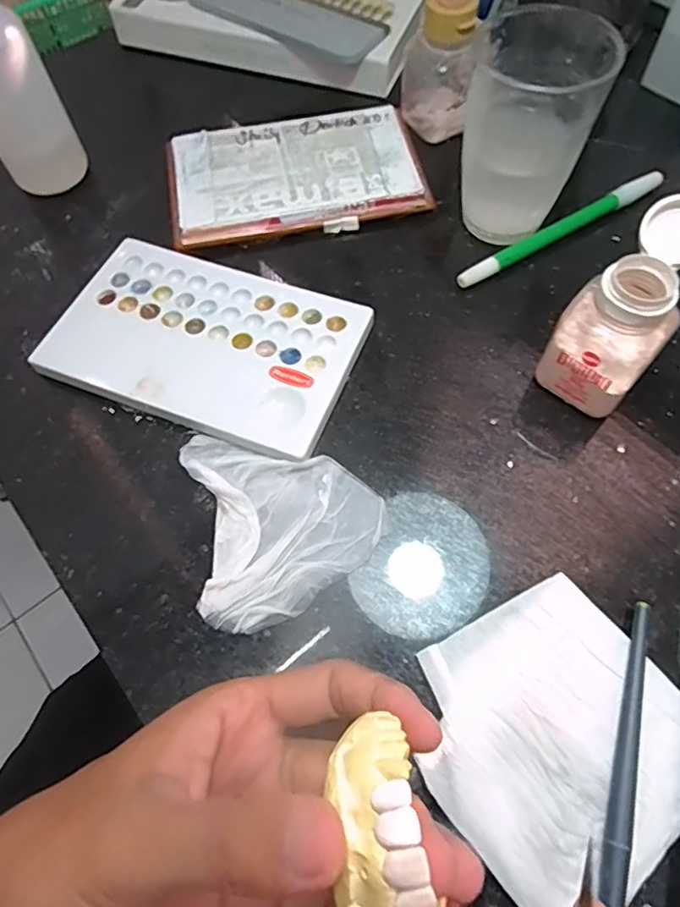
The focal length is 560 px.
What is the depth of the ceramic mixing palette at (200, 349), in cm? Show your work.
Edge pixels: (73, 299), (342, 391)
True size ~ 14.8 cm
Size in pixels = sqrt((342 - 73)**2 + (391 - 299)**2) = 284 px
Distance = focal length * true size / size in pixels = 560 * 14.8 / 284 = 29.2 cm
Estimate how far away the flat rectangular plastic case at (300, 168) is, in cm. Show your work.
Edge pixels: (169, 195), (417, 158)
True size ~ 15.5 cm
Size in pixels = sqrt((417 - 169)**2 + (195 - 158)**2) = 251 px
Distance = focal length * true size / size in pixels = 560 * 15.5 / 251 = 34.6 cm
